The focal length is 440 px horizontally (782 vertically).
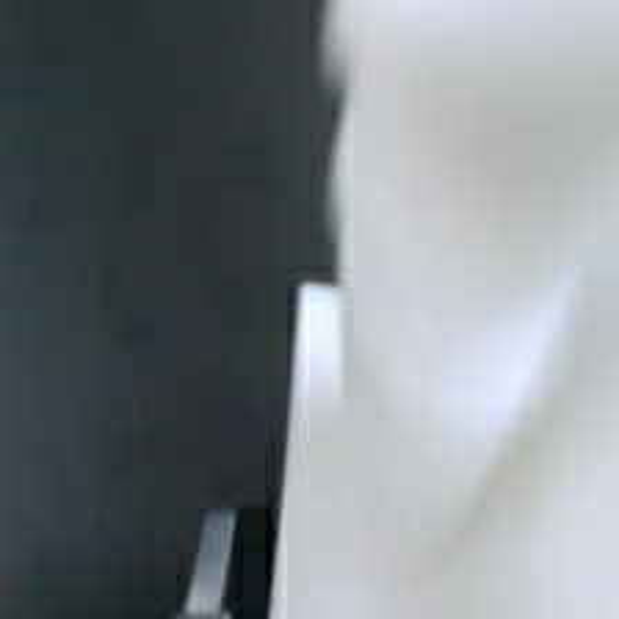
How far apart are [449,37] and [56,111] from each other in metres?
0.149

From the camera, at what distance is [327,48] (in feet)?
0.573

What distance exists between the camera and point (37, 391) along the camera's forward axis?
0.528 feet

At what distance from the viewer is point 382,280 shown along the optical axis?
0.456ft

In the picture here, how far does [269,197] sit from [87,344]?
7.4cm

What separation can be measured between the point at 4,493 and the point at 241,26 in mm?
132

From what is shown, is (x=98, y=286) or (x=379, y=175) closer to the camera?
(x=379, y=175)

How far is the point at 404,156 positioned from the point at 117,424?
11.6cm

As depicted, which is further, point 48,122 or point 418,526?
point 48,122

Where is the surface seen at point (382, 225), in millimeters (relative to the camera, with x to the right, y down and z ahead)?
(22, -14, 140)

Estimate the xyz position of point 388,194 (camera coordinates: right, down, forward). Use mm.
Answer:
(24, -20, 141)

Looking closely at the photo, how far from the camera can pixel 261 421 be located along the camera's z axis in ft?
0.537

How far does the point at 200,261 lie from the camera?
0.167 m

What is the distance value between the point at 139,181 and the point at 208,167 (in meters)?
0.026

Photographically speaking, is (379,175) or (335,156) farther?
(335,156)

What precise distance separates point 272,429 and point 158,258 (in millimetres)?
57

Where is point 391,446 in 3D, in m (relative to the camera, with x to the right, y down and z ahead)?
(0.024, 0.025, 0.136)

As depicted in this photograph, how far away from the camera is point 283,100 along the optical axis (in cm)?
17.2

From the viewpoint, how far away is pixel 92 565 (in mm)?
158

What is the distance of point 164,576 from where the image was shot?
0.159 metres

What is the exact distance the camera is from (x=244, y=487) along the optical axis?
0.162 meters
